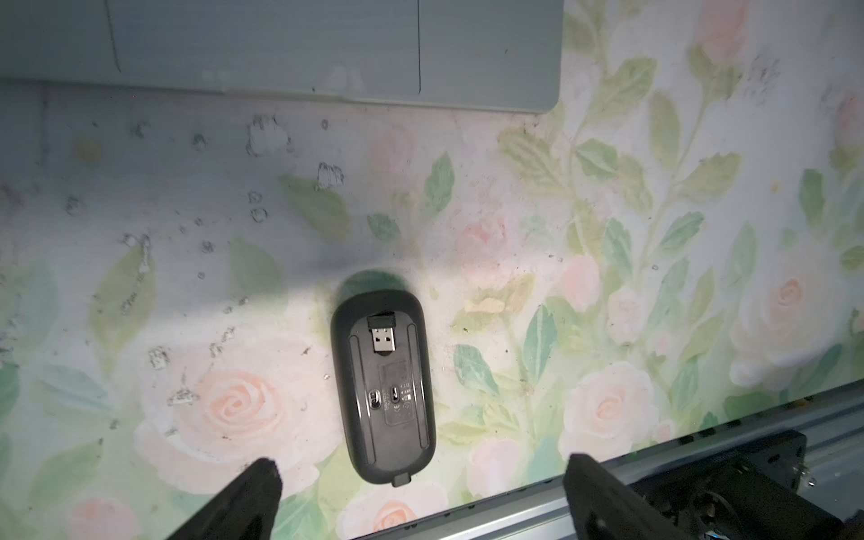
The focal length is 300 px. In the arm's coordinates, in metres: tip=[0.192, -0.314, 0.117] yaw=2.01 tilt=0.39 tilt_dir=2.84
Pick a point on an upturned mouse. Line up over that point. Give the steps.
Upturned mouse: at (389, 420)
Where the gripper would land: (385, 356)
Gap right in the image ≈ 0.001 m
Gap up in the image ≈ -0.037 m
Image right, in the arm's axes = (cos(yaw), sin(yaw)) = (cos(2.01), sin(2.01)) = (-0.425, 0.905)
Image up, in the arm's axes = (-sin(yaw), cos(yaw)) = (-0.905, -0.425)
Move = gap right * image right + gap up * image up = 0.001 * (-0.425, 0.905) + (-0.037) * (-0.905, -0.425) = (0.033, 0.017) m
Goal = tip + move = (0.192, -0.314) + (0.033, 0.017) = (0.225, -0.297) m
Length of the move = sqrt(0.033^2 + 0.017^2) = 0.037 m
Lined up before moving (within 0.02 m)? 0.037 >= 0.02, so no
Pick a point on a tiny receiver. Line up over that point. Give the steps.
Tiny receiver: at (383, 338)
Where the gripper would land: (385, 356)
Gap right in the image ≈ -0.001 m
Gap up in the image ≈ 0.010 m
Image right, in the arm's axes = (cos(yaw), sin(yaw)) = (cos(2.01), sin(2.01)) = (-0.425, 0.905)
Image up, in the arm's axes = (-sin(yaw), cos(yaw)) = (-0.905, -0.425)
Move = gap right * image right + gap up * image up = -0.001 * (-0.425, 0.905) + 0.010 * (-0.905, -0.425) = (-0.009, -0.005) m
Goal = tip + move = (0.192, -0.314) + (-0.009, -0.005) = (0.183, -0.319) m
Length of the move = sqrt((-0.009)^2 + (-0.005)^2) = 0.010 m
Lined up before moving (within 0.02 m)? 0.010 < 0.02, so yes
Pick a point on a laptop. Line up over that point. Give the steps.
Laptop: at (280, 42)
Where the gripper would land: (385, 356)
Gap right in the image ≈ -0.044 m
Gap up in the image ≈ 0.149 m
Image right, in the arm's axes = (cos(yaw), sin(yaw)) = (cos(2.01), sin(2.01)) = (-0.425, 0.905)
Image up, in the arm's axes = (-sin(yaw), cos(yaw)) = (-0.905, -0.425)
Move = gap right * image right + gap up * image up = -0.044 * (-0.425, 0.905) + 0.149 * (-0.905, -0.425) = (-0.116, -0.103) m
Goal = tip + move = (0.192, -0.314) + (-0.116, -0.103) = (0.076, -0.417) m
Length of the move = sqrt((-0.116)^2 + (-0.103)^2) = 0.155 m
Lined up before moving (within 0.02 m)? 0.155 >= 0.02, so no
